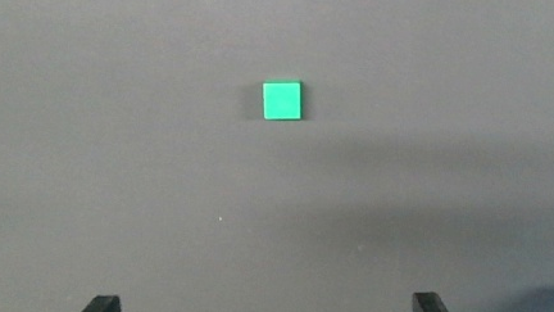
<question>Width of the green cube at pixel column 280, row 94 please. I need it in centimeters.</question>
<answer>3.8 cm</answer>
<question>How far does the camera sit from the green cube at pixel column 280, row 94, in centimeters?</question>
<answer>50.6 cm</answer>
